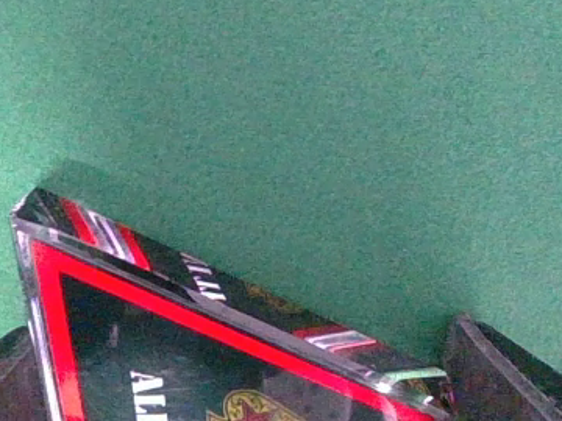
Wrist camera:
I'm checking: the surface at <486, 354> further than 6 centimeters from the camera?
yes
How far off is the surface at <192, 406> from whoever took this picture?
8.9 centimeters or so.
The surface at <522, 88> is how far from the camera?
It's about 8.1 centimeters away.
